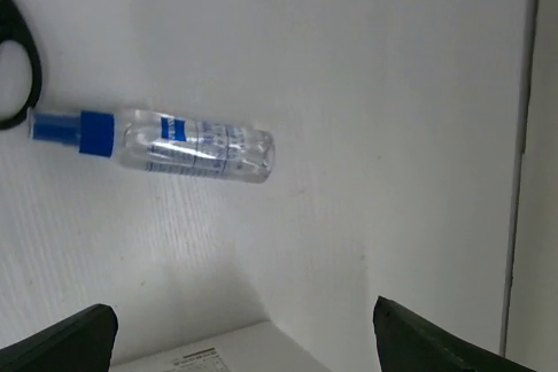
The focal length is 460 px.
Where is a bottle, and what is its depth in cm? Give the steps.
Position in the image: (144, 139)
Edge pixels: (30, 121), (272, 161)
Apparent span = √((272 − 30)² + (161 − 121)²) = 245 px
Actual span ≈ 12.8 cm
Distance = focal length × actual span / apparent span = 460 × 12.8 / 245 = 24.0 cm
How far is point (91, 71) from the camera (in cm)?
23.8
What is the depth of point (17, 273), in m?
0.252
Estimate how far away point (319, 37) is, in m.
0.285
